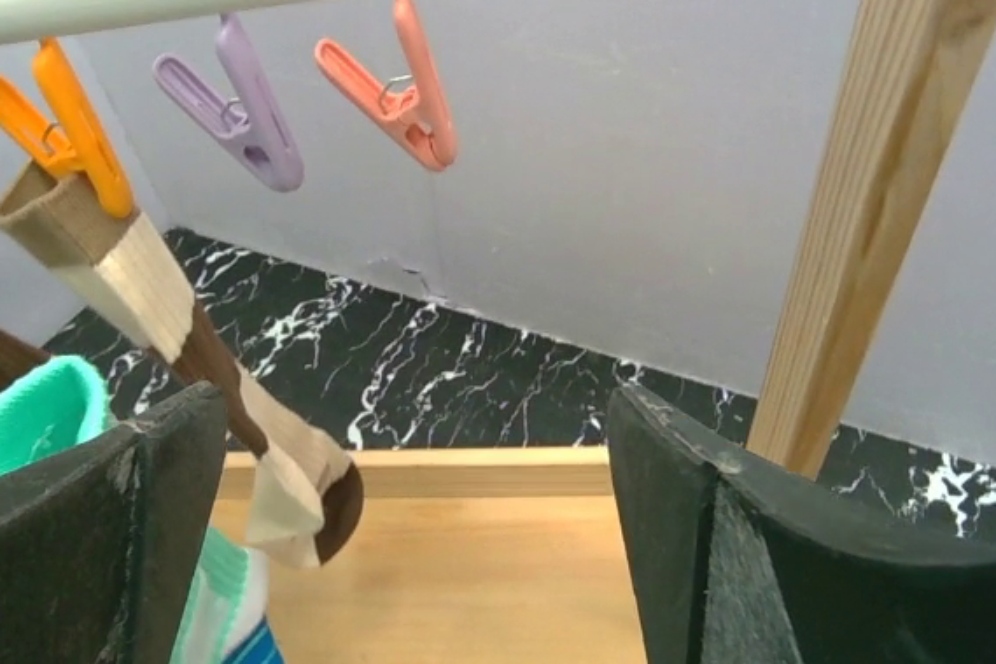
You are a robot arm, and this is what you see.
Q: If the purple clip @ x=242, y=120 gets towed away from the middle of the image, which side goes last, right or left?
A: right
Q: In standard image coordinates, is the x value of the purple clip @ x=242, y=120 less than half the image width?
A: yes
